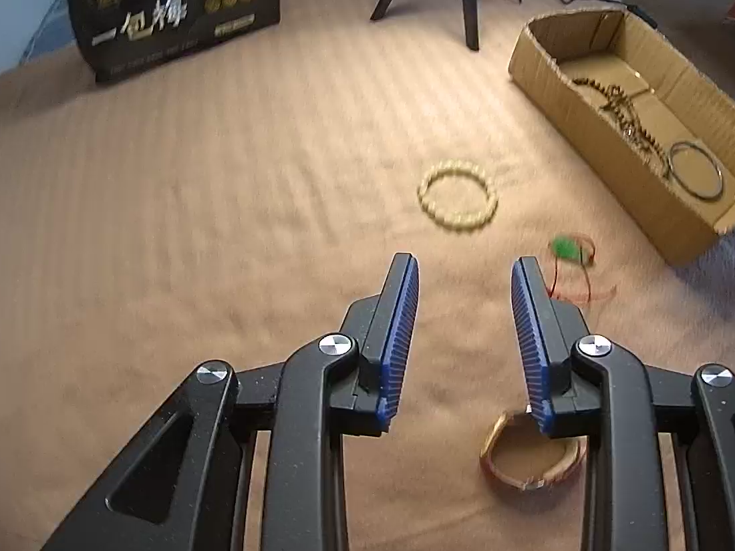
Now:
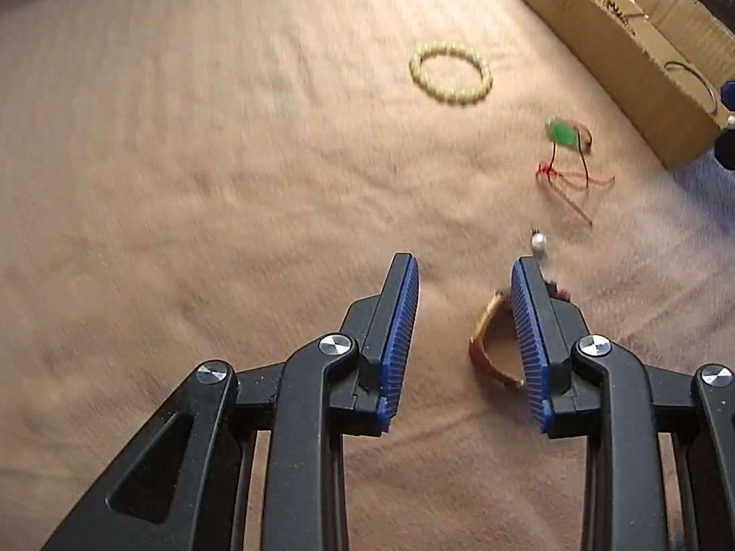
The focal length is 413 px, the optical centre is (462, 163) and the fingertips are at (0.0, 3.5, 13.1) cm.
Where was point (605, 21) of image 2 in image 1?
[607, 130]
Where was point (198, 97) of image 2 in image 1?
[221, 235]
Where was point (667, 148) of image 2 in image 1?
[670, 247]
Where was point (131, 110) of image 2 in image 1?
[160, 246]
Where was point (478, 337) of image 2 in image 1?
[488, 452]
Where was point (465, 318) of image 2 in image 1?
[476, 434]
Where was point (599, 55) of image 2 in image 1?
[602, 161]
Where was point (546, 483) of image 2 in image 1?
out of view
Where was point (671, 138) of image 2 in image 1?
[672, 241]
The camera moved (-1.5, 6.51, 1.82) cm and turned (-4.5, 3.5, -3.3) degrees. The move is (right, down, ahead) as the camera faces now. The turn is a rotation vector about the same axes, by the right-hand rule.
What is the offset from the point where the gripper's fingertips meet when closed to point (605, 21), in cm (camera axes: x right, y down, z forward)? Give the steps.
In image 1: (607, 130)
Lens distortion: too large to triangulate
Depth by eye ≈ 29.1 cm
Right of the camera ≈ 11.1 cm
Down from the camera ≈ -10.9 cm
Offset = (right, down, depth) − fingertips = (11.1, -10.9, 29.1) − (0.0, 3.5, 13.1) = (11.1, -14.4, 16.0) cm
Between the fingers? no
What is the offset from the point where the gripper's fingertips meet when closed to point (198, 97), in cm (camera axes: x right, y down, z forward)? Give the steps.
In image 1: (221, 235)
Lens distortion: too large to triangulate
Depth by eye ≈ 22.9 cm
Right of the camera ≈ -17.4 cm
Down from the camera ≈ -4.3 cm
Offset = (right, down, depth) − fingertips = (-17.4, -4.3, 22.9) − (0.0, 3.5, 13.1) = (-17.4, -7.8, 9.8) cm
Between the fingers? no
